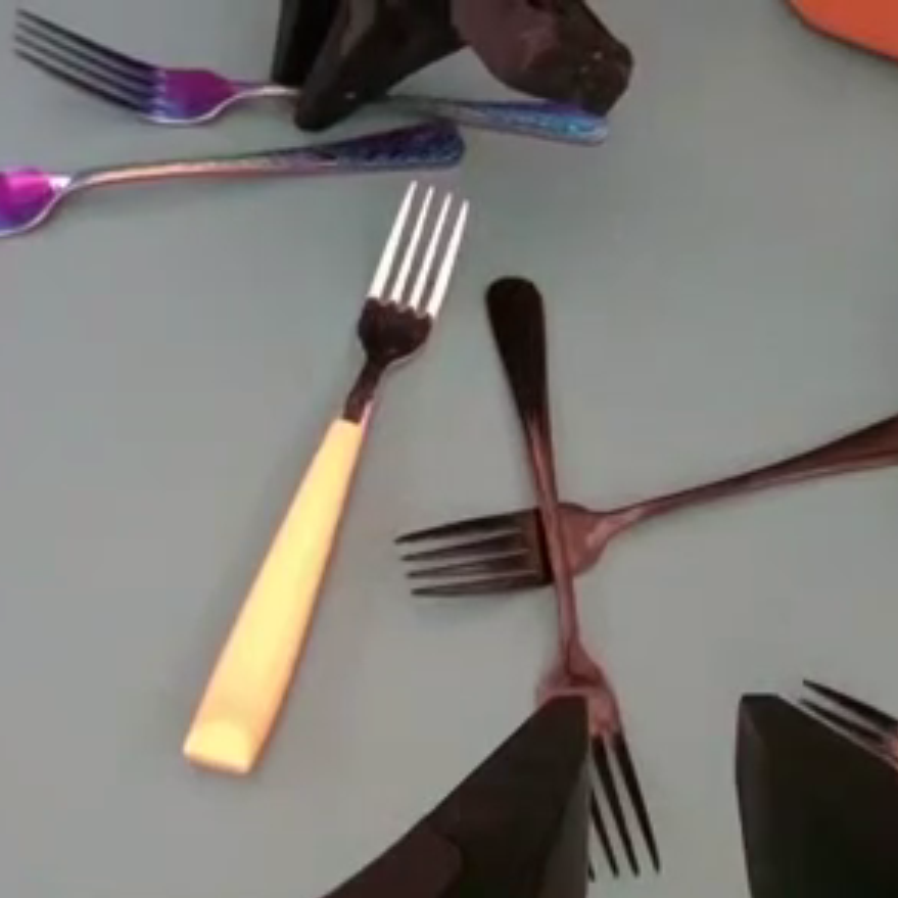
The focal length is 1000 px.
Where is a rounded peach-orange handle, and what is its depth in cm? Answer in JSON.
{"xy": [255, 669], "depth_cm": 27.0}
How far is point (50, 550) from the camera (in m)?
0.28
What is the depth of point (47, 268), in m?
0.31
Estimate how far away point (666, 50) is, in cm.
40.6
